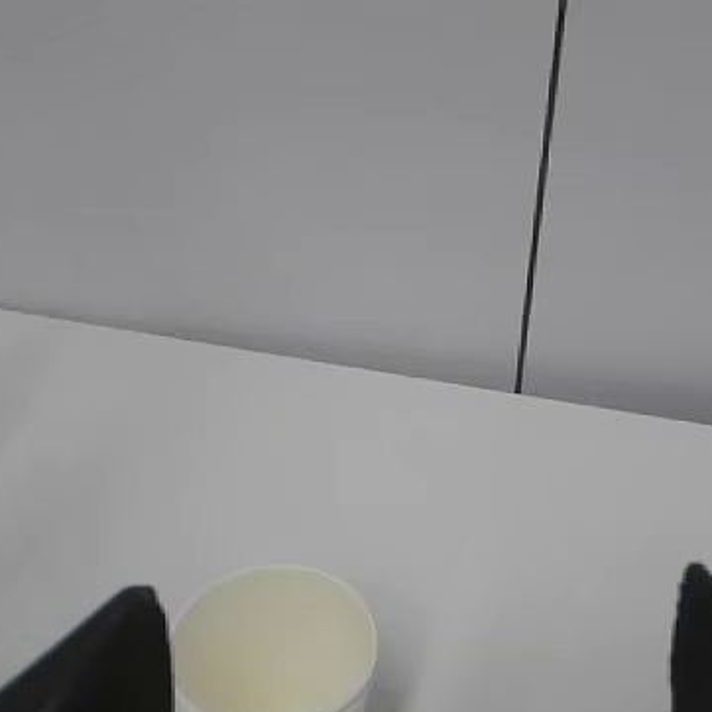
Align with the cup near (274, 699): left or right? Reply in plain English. For alignment with the cup near (274, 699), the direction of travel is left.
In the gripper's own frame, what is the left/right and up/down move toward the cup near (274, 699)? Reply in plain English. The in-plane displacement from the gripper axis to the cup near (274, 699) amounts to 5.9 centimeters left and 19.7 centimeters down.
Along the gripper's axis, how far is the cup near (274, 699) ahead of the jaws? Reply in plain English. The remaining forward travel before the fingers are even with the cup near (274, 699) is 22.8 centimeters.
